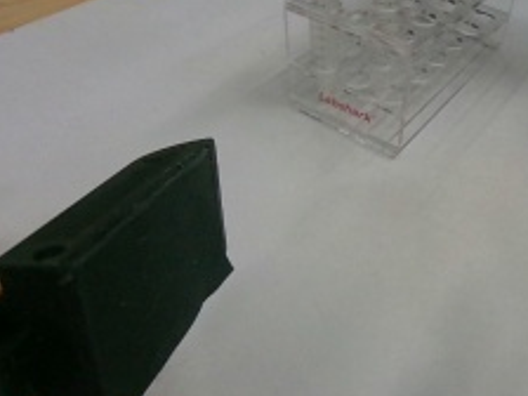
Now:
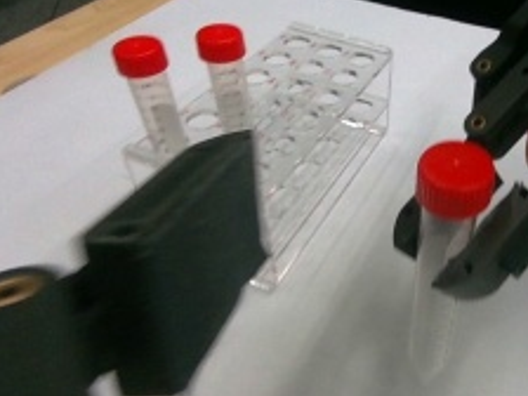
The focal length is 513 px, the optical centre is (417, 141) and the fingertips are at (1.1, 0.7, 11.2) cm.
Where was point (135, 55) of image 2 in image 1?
out of view
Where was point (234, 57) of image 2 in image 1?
out of view
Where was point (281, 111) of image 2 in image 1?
out of view
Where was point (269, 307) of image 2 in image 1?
[391, 170]
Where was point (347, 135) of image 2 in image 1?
[464, 45]
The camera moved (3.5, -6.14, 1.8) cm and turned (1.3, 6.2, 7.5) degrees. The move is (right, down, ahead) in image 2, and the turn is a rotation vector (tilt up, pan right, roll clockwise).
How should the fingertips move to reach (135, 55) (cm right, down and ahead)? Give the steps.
Match in image 1: out of view, so can't triangulate
Depth by eye ≈ 21.6 cm
Right of the camera = (x − centre x) × depth / focal length = (135 − 417) × 21.6 / 513 = -11.9 cm
Down from the camera = (y − centre y) × depth / focal length = (55 − 141) × 21.6 / 513 = -3.6 cm
Offset = (right, down, depth) − fingertips = (-11.9, -3.6, 21.6) − (1.1, 0.7, 11.2) = (-13.0, -4.3, 10.4) cm
Between the fingers? no
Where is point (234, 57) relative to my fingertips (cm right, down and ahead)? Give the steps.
Match in image 1: out of view, so can't triangulate
Depth by eye ≈ 23.4 cm
Right of the camera = (x − centre x) × depth / focal length = (234 − 417) × 23.4 / 513 = -8.3 cm
Down from the camera = (y − centre y) × depth / focal length = (57 − 141) × 23.4 / 513 = -3.8 cm
Offset = (right, down, depth) − fingertips = (-8.3, -3.8, 23.4) − (1.1, 0.7, 11.2) = (-9.4, -4.5, 12.2) cm
Between the fingers? no
